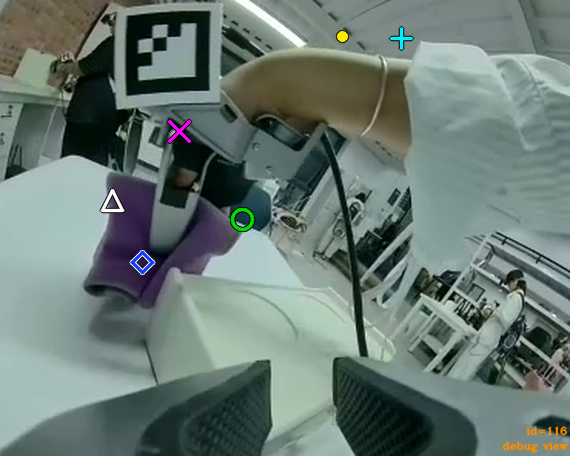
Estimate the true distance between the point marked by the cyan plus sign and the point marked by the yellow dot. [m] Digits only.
0.711
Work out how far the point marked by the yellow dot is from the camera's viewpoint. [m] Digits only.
2.311
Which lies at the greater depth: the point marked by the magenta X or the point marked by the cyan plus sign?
point marked by the cyan plus sign
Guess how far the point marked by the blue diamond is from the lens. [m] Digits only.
0.192
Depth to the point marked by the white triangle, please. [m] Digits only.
0.169
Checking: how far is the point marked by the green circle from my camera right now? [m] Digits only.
1.831
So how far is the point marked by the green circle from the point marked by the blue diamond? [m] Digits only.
1.655
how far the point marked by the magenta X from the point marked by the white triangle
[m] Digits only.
0.084
